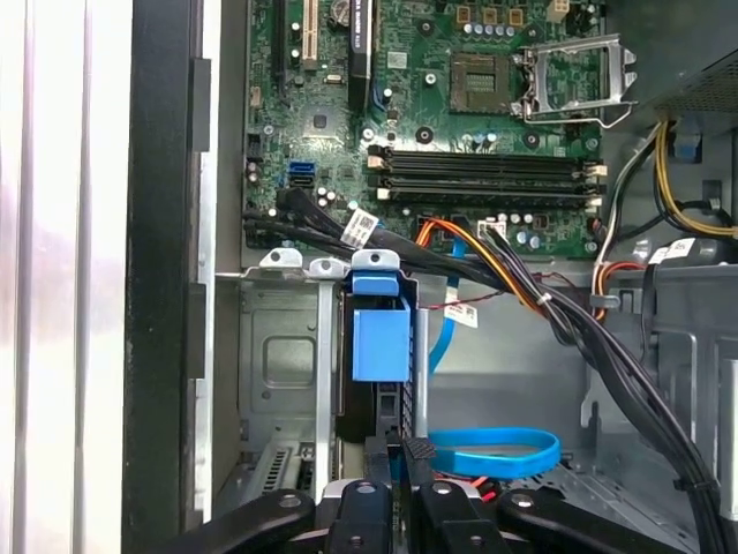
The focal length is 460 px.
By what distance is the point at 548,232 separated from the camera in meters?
0.32

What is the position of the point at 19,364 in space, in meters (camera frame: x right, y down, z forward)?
(-0.240, 0.055, 0.311)

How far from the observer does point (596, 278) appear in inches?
12.00

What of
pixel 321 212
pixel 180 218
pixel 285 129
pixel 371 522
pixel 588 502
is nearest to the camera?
pixel 371 522

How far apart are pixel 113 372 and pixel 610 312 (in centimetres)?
33.6

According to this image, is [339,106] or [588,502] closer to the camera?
[588,502]

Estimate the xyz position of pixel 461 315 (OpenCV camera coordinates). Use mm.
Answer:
(55, 19, 268)

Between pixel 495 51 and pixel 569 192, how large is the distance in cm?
11.0

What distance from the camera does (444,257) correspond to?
0.831 ft

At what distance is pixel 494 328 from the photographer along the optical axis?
334mm

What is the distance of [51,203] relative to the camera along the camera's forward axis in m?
0.32

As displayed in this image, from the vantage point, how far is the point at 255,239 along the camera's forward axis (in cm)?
30.1

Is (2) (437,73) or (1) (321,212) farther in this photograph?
(2) (437,73)

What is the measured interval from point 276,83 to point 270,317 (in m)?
0.16

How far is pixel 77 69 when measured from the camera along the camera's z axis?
1.047ft

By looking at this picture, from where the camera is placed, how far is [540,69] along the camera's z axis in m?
0.31

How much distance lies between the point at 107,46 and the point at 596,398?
1.326 ft

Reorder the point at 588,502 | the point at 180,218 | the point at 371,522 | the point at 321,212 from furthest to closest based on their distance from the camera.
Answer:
the point at 588,502, the point at 321,212, the point at 180,218, the point at 371,522

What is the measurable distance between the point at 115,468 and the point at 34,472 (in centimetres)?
5.5

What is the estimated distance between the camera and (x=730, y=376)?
172 millimetres

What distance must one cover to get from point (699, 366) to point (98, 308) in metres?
0.37

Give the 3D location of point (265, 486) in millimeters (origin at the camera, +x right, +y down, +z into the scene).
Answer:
(-55, 110, 246)

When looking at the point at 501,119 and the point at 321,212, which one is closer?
the point at 321,212
